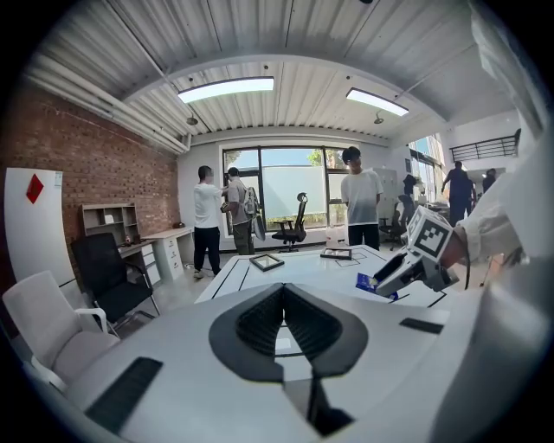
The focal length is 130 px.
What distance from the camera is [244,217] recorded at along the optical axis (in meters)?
1.91

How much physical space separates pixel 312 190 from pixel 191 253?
3.20m

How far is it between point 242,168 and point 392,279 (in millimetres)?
3440

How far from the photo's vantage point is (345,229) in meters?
3.09

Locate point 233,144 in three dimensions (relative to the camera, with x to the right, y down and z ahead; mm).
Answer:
(-1122, -1856, 2740)

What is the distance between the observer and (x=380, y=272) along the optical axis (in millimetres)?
274

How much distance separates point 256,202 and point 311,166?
2.05 m

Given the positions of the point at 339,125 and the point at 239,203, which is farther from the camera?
the point at 339,125

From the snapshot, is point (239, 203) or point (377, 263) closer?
point (377, 263)

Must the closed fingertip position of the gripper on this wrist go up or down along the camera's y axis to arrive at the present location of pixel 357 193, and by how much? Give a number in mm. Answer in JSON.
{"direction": "up", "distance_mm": 370}

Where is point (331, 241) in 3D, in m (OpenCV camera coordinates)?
(1.218, 0.465, 3.001)

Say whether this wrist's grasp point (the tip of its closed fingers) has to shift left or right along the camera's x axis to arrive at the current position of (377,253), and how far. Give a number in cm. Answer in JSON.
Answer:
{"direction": "right", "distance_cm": 49.5}

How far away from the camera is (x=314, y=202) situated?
338.7 centimetres

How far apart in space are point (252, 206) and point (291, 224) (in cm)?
106.9

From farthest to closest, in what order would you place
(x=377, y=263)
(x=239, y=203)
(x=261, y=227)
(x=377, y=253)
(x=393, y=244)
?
1. (x=393, y=244)
2. (x=261, y=227)
3. (x=239, y=203)
4. (x=377, y=253)
5. (x=377, y=263)

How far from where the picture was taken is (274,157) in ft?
10.30

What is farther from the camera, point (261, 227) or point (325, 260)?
point (261, 227)

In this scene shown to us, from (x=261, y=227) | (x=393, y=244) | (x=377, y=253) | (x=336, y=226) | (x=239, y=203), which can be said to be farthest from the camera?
(x=336, y=226)

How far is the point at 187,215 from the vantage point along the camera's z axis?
9.116 ft

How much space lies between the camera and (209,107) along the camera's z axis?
170.0 centimetres

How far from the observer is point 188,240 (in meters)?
2.38

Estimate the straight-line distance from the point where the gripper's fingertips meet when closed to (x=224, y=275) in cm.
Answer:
49.0

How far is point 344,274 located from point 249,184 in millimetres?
3092

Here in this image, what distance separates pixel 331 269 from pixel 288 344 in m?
0.36

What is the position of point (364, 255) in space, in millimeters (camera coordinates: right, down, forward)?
(425, 169, 591)

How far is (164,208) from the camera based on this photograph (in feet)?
7.21

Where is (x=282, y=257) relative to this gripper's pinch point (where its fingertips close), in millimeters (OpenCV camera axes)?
(1, 130, 561)
